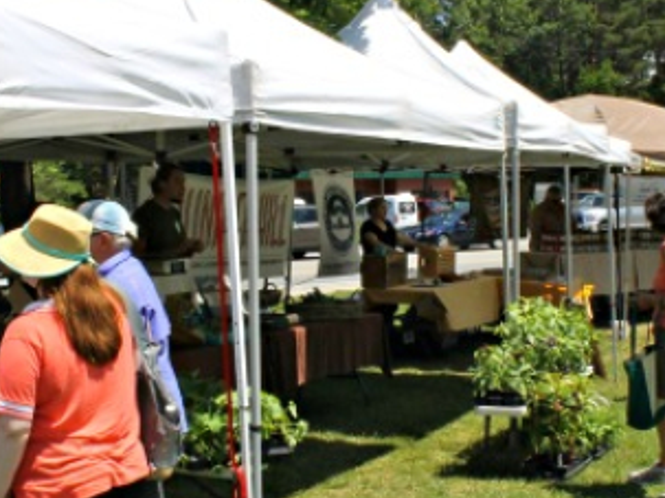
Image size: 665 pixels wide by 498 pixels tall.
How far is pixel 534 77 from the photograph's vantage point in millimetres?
69416

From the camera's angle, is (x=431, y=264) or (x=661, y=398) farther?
(x=431, y=264)

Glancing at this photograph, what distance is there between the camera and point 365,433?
8442 mm

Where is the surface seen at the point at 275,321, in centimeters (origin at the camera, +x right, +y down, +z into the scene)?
(-38, 48, 774)

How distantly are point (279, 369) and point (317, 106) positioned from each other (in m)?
2.22

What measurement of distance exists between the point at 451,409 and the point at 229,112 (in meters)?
4.88

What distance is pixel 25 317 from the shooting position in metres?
3.51

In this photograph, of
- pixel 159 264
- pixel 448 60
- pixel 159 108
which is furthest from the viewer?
pixel 448 60

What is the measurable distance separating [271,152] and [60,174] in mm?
25643

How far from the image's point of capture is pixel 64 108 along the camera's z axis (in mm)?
4437

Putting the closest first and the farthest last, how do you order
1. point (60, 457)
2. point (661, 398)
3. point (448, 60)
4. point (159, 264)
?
1. point (60, 457)
2. point (661, 398)
3. point (159, 264)
4. point (448, 60)

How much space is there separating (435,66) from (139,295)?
5.45 metres

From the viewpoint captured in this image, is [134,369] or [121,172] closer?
[134,369]

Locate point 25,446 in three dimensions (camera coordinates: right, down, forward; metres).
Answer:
(-0.90, 0.58, 3.44)

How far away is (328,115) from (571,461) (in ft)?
9.21

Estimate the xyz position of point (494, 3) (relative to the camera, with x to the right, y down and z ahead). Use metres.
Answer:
(8.36, -12.64, 58.94)

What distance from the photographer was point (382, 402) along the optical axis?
963 centimetres

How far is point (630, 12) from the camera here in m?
71.5

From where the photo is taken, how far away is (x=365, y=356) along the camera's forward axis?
8.45 meters

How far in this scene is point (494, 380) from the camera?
6991 mm

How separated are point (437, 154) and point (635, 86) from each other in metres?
63.2

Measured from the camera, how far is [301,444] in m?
8.05

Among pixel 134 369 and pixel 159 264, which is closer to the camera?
pixel 134 369
